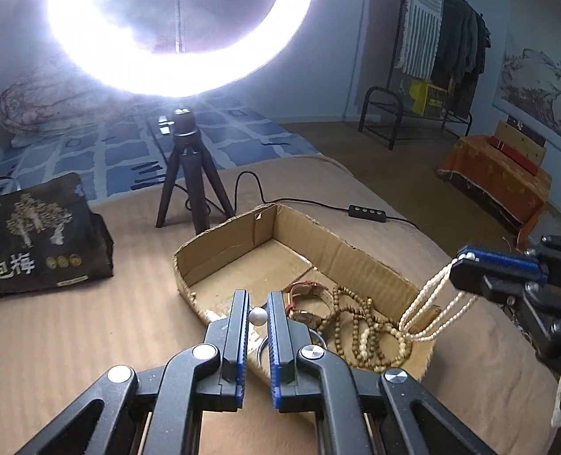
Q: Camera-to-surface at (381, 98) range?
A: 185.7 cm, roughly.
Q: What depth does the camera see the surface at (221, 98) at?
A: Looks like 108.9 cm.
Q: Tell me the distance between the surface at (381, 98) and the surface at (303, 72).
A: About 66.9 cm.
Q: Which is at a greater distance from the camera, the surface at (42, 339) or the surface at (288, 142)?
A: The surface at (288, 142) is farther.
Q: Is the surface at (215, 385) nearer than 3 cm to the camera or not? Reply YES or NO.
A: NO
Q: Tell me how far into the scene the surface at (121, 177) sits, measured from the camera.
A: It's about 51.6 cm away.
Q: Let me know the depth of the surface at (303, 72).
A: About 165.4 cm.
